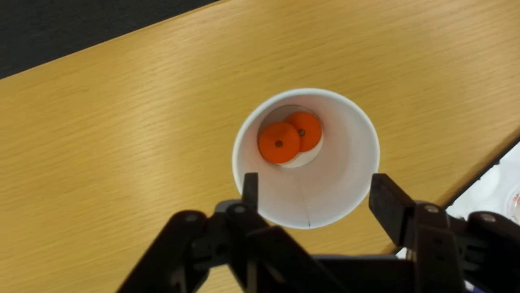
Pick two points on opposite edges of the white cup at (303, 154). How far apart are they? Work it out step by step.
Physical size ≈ 8.7 cm
Edges: (257, 107), (355, 207)
Apparent size = sqrt((355 - 257)^2 + (207 - 107)^2) = 140 px
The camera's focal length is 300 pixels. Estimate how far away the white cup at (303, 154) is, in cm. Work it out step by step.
Depth = focal length * physical size / apparent size = 300 * 8.7 / 140 = 18.6 cm
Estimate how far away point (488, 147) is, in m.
0.283
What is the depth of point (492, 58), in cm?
27.1
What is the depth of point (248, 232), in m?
0.101
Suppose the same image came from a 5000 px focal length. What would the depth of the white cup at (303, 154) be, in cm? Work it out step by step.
Depth = focal length * physical size / apparent size = 5000 * 8.7 / 140 = 310.7 cm
